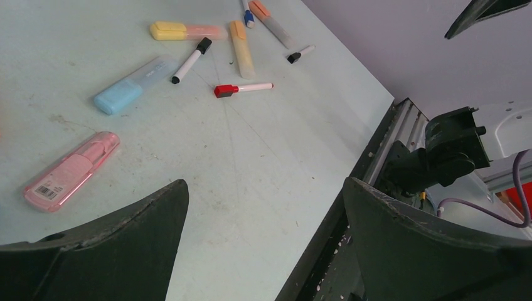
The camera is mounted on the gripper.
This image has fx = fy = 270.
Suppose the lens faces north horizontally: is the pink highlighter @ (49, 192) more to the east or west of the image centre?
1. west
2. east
1
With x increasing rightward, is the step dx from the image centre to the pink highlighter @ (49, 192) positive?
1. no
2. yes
1
